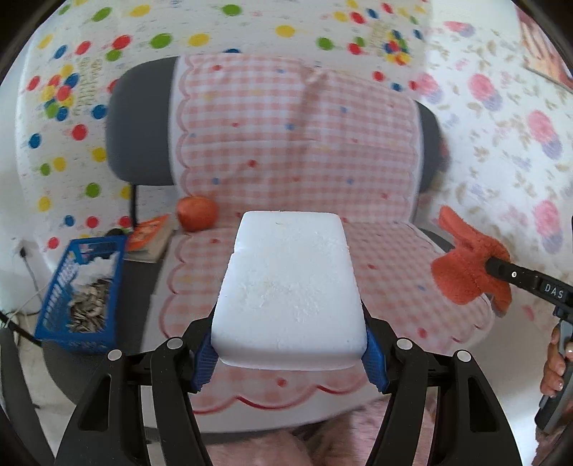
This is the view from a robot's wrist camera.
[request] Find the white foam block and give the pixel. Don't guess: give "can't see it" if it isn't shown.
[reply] 286,287
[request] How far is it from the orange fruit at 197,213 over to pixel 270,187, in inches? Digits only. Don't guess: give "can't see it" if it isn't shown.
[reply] 5.8
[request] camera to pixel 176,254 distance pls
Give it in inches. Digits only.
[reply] 12.8
